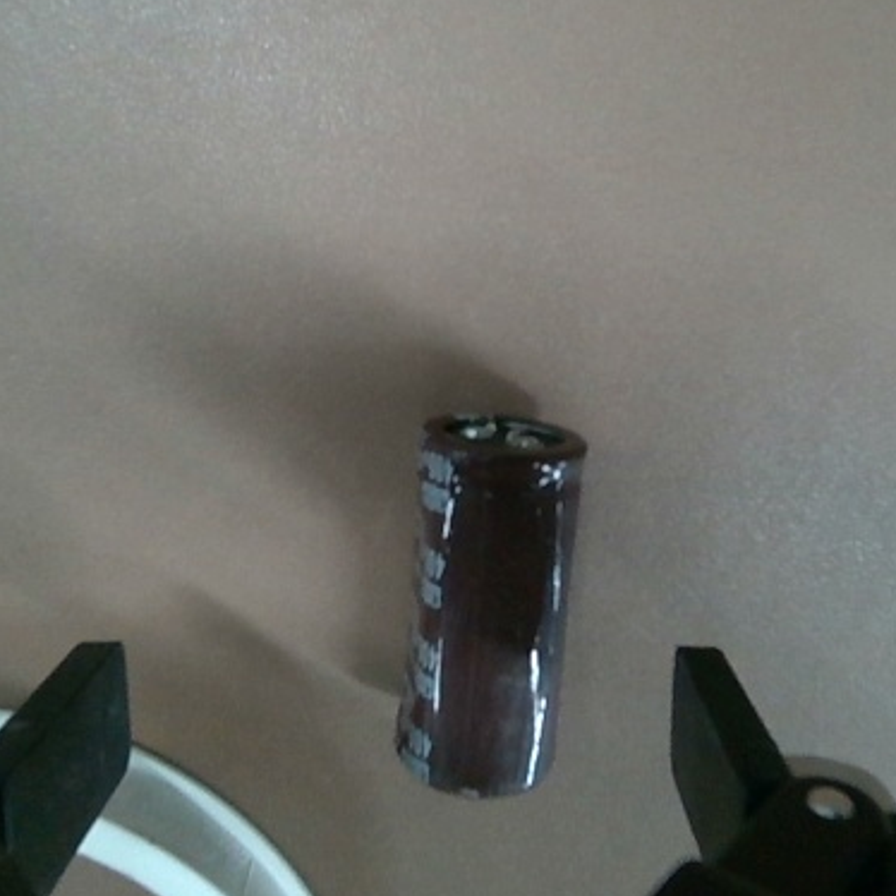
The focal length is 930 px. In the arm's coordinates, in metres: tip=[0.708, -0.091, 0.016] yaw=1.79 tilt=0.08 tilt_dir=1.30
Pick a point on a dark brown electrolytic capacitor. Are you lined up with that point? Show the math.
Dark brown electrolytic capacitor: pixel (501, 477)
Going straight down, the gripper lands at: (399, 696)
Offset right in the image ≈ 0.018 m
Offset up in the image ≈ 0.041 m
Image right, in the arm's axes = (cos(yaw), sin(yaw)) = (cos(1.79), sin(1.79)) = (-0.217, 0.976)
Image up, in the arm's axes = (-sin(yaw), cos(yaw)) = (-0.976, -0.217)
Move = offset right × image right + offset up × image up = 0.018 × (-0.217, 0.976) + 0.041 × (-0.976, -0.217) = (-0.044, 0.009) m
Target = tip + move = (0.708, -0.091) + (-0.044, 0.009) = (0.664, -0.082) m
Distance to move = √((-0.044)² + 0.009²) = 0.045 m
Lined up (within 0.02 m)? 0.045 ≥ 0.02, so no
